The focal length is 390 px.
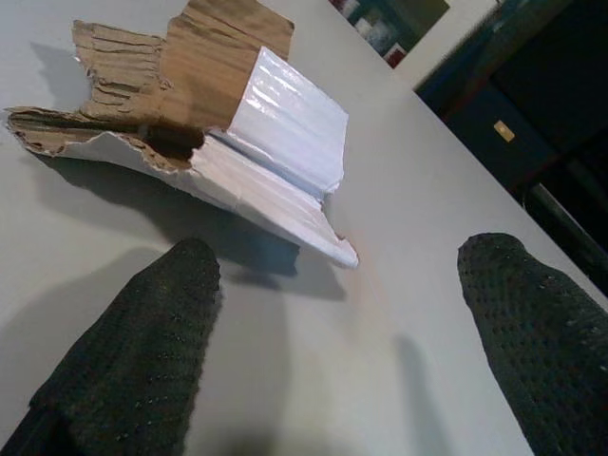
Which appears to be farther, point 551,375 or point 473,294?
point 473,294

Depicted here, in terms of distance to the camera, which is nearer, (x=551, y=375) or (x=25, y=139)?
(x=551, y=375)

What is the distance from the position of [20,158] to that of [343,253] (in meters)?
0.099

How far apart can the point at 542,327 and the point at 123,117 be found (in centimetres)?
12.3

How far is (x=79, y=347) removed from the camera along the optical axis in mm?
61

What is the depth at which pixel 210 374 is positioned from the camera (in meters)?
0.105

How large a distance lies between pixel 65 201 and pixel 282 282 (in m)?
0.078

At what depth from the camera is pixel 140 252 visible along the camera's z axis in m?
0.116

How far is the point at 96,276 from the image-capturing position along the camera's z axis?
103mm

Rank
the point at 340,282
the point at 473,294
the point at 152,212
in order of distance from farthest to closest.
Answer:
the point at 340,282 > the point at 152,212 > the point at 473,294

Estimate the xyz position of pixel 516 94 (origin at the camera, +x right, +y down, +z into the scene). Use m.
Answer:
(0.478, -0.310, 0.862)

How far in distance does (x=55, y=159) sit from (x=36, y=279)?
4.2 cm

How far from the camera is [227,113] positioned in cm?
14.0

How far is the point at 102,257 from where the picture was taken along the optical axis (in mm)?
107

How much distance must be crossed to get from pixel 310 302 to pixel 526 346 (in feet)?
0.303

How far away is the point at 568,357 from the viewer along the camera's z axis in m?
0.061

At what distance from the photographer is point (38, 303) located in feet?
0.298

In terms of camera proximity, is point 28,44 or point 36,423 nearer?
point 36,423

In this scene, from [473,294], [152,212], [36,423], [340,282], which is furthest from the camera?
[340,282]

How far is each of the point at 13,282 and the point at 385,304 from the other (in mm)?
147

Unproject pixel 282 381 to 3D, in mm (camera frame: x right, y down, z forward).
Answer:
(-7, 47, 121)

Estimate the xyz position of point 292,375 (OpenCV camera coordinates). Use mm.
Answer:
(-4, 47, 126)

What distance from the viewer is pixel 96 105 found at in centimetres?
11.8
